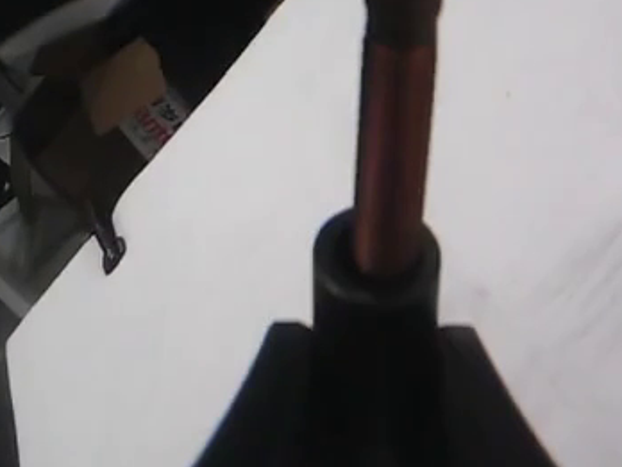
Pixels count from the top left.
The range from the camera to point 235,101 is 620 millimetres.
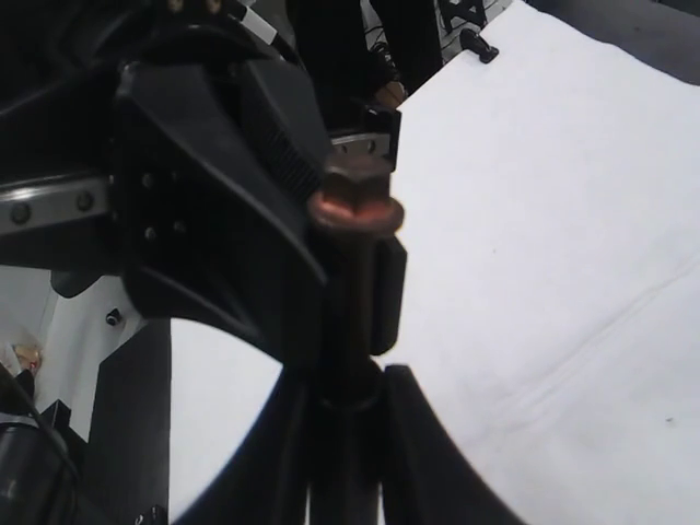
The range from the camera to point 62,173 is 148 millimetres.
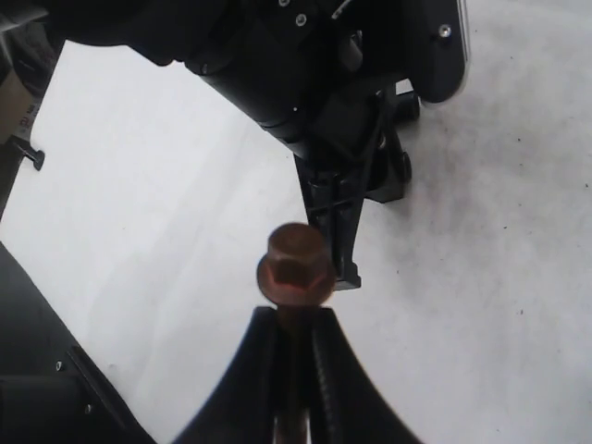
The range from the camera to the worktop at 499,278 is 282 millimetres.
